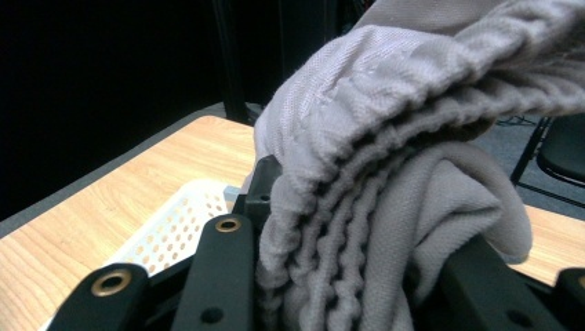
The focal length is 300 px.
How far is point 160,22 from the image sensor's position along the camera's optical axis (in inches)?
43.57

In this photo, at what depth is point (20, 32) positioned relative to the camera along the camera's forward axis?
2.495 ft

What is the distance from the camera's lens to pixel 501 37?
0.06 m

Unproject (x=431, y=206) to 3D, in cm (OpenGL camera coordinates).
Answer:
(2.9, -0.9, -6.3)

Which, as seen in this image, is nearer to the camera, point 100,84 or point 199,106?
point 100,84

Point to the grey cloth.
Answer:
(406, 138)

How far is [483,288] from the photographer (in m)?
0.05

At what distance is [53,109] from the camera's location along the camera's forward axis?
86.1 cm

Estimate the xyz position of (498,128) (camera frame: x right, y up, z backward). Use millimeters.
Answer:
(1105, 194, -1592)

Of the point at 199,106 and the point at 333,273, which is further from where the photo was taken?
the point at 199,106

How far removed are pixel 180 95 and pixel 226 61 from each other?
0.27 meters

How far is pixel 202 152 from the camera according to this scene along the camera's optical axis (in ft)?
1.73

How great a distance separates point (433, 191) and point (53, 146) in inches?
43.39

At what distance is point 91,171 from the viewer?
3.217ft

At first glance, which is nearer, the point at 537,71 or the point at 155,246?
the point at 537,71

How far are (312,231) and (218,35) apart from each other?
4.594 feet

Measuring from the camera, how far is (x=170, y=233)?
322 millimetres

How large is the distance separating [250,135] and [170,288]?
19.72 inches
